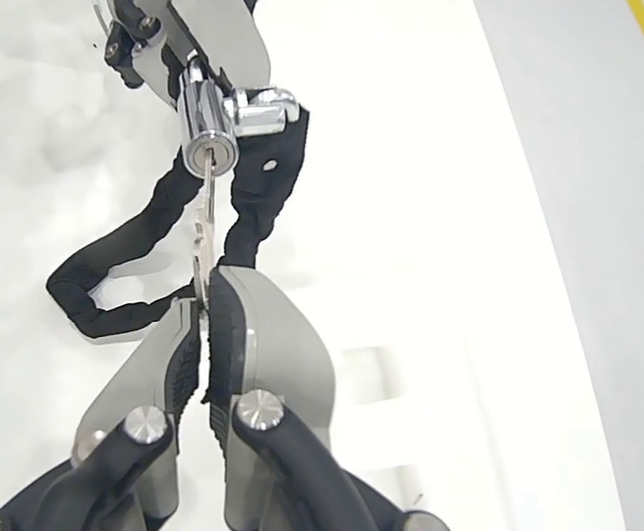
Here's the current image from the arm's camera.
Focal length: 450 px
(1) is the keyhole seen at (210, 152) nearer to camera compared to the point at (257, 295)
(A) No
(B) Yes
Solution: (A)
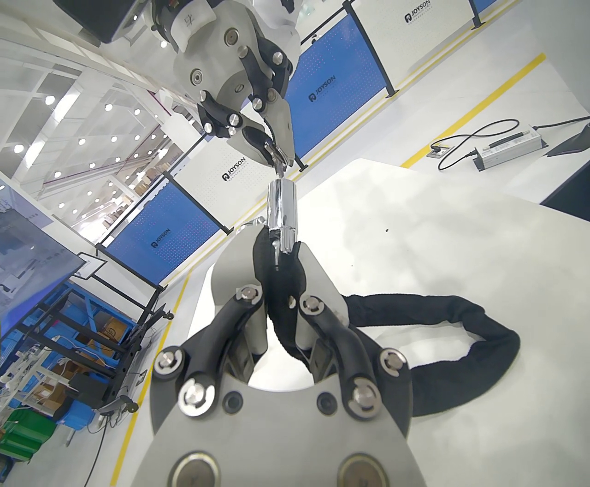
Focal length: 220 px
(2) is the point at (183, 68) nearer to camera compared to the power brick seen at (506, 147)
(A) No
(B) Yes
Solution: (B)
